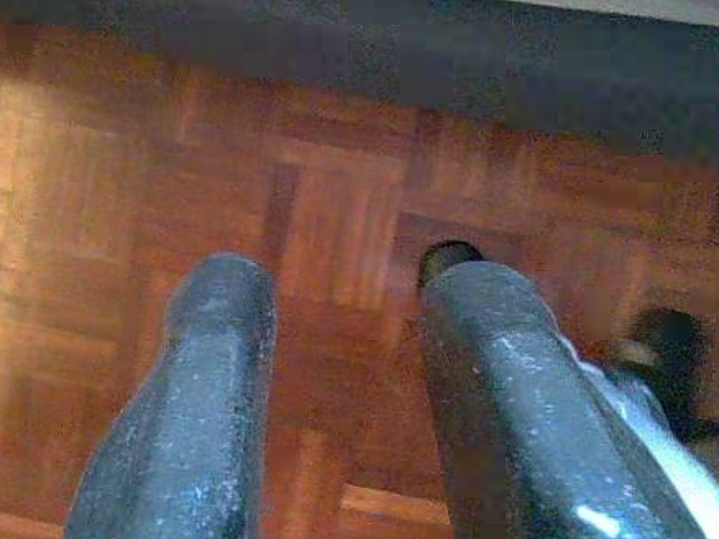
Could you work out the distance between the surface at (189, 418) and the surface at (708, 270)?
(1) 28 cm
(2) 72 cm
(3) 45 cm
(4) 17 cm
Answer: 2
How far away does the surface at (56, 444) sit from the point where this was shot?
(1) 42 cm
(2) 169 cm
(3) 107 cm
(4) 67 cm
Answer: 4
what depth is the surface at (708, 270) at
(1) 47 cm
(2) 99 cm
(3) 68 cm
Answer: 3
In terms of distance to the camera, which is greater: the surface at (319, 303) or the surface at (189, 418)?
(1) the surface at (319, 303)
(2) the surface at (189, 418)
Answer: 1
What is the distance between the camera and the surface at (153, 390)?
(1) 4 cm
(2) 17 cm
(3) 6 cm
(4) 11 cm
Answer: 3
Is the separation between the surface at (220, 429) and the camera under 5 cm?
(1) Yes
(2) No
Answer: 2
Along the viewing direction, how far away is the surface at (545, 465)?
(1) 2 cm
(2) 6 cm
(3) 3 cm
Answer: 2
